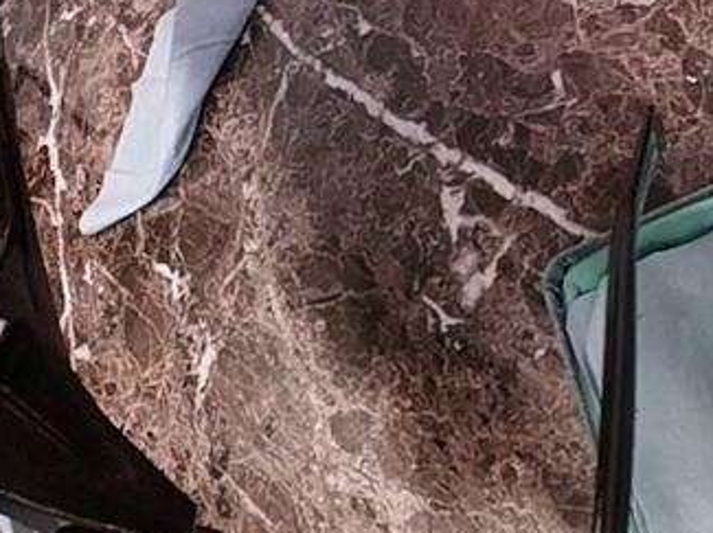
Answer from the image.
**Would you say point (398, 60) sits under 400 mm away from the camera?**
yes

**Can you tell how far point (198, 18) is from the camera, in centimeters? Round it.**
~34 cm

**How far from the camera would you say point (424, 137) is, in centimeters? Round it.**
~27 cm

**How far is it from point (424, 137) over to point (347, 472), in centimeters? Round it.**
~12 cm

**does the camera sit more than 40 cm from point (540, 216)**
no

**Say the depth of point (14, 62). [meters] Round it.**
~0.51 m

